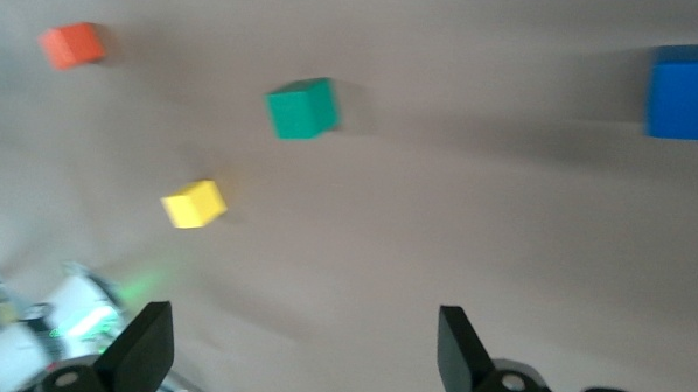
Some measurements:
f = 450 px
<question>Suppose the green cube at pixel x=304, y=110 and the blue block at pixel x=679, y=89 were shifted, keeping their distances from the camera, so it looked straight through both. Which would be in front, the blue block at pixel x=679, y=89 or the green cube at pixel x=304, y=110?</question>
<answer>The blue block.</answer>
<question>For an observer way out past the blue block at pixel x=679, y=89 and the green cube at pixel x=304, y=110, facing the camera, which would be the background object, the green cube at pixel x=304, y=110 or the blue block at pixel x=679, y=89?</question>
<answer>The blue block.</answer>
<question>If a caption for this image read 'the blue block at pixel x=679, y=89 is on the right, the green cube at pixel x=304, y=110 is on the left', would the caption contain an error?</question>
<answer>No.</answer>
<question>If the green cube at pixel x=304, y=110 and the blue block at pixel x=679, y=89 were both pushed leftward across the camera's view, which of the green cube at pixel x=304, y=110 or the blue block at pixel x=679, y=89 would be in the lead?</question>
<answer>The green cube.</answer>
